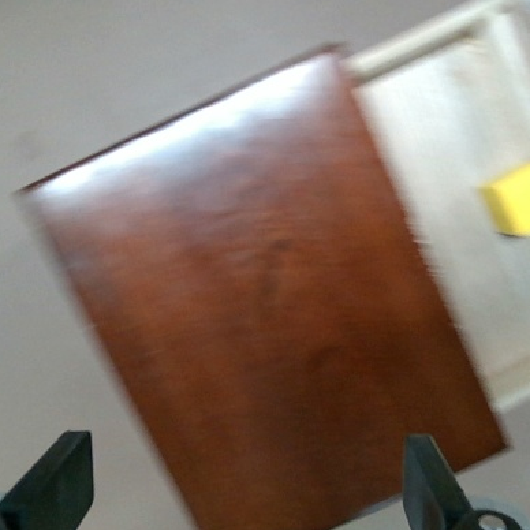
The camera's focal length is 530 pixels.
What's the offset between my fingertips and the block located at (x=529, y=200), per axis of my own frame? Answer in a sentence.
The move is 21.9 cm right, 7.6 cm up and 29.1 cm forward.

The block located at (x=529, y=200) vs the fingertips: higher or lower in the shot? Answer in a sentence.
In the shot, the block located at (x=529, y=200) appears higher than the fingertips.

